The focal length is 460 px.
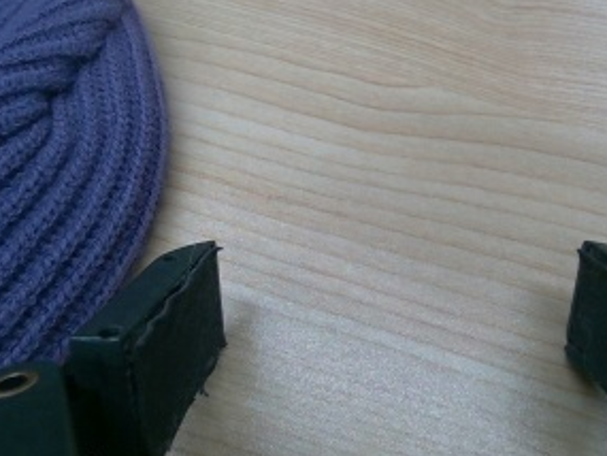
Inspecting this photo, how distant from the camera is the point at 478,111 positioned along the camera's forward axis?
0.137 metres

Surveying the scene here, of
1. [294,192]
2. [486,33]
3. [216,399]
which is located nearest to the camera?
[216,399]

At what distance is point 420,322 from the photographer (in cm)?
11.1

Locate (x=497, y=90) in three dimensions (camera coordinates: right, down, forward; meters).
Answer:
(0.061, -0.043, 0.140)

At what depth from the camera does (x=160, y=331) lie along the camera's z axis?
0.231ft

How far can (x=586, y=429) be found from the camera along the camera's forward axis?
3.80 inches

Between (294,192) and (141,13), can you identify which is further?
(141,13)

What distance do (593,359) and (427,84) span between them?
0.096m

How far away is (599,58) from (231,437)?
0.157m

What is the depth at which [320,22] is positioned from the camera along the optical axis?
0.158 m

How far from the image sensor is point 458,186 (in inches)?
4.95

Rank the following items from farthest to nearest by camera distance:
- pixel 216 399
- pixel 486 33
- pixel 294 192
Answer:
pixel 486 33, pixel 294 192, pixel 216 399

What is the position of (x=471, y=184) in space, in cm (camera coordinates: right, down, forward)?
(4.7, -1.2, 12.6)

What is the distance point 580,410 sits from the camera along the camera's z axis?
9.8cm

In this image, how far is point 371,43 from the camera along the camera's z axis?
0.497 feet

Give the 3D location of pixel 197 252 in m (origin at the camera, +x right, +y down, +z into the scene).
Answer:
(-0.019, 0.005, 0.089)

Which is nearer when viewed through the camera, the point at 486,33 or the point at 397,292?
the point at 397,292

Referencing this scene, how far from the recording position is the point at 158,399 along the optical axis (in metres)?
0.070

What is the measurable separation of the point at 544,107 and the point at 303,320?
97 mm

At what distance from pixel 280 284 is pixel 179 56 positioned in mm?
87

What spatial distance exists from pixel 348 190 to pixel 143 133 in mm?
60

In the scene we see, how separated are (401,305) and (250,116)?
7.4cm
